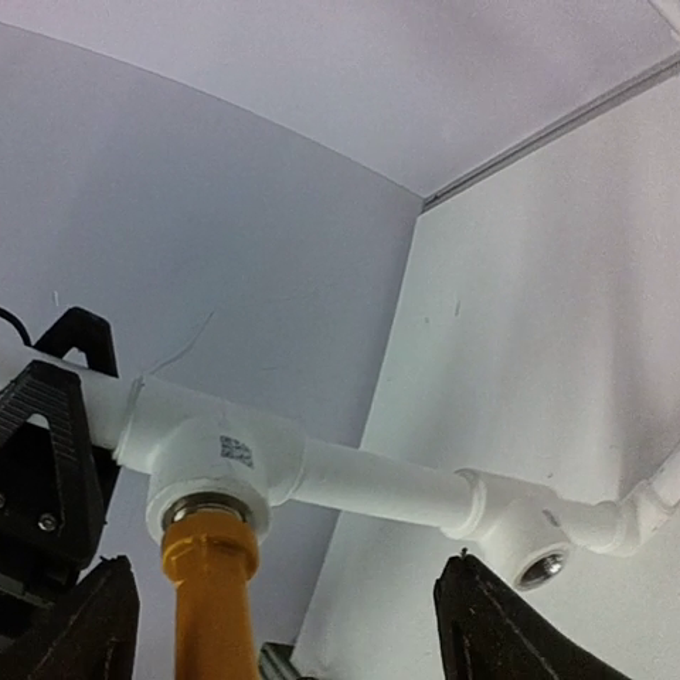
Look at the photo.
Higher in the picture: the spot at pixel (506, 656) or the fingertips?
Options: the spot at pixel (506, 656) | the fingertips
the fingertips
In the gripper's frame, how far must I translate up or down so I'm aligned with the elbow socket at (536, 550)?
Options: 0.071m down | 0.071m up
0.071m down
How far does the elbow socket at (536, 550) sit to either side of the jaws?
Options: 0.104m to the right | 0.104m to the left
0.104m to the right
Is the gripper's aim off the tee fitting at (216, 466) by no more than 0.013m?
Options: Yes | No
No
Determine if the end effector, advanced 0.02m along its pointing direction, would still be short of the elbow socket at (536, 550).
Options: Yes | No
Yes
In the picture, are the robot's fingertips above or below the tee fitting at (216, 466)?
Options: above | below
below
